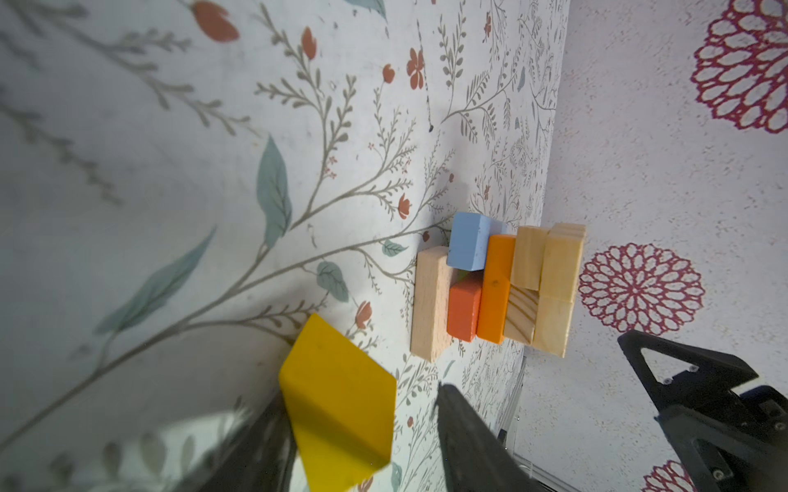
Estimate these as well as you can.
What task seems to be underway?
The gripper seems to be picking up or placing a block near a small stack of blocks.
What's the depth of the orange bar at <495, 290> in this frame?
About 0.157 metres.
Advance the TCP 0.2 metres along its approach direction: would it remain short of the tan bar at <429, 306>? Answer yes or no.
No.
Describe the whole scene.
A gripper is around a yellow block above a pale surface printed with leafy branches and small reddish flowers. Nearby is a structure of blue, orange, red and tan blocks. Beyond the surface's edge is a pale speckled area with round red patterns, and a black object is at the right.
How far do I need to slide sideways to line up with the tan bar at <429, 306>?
Right by 0.034 metres.
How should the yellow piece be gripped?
Gently, by two opposite sides.
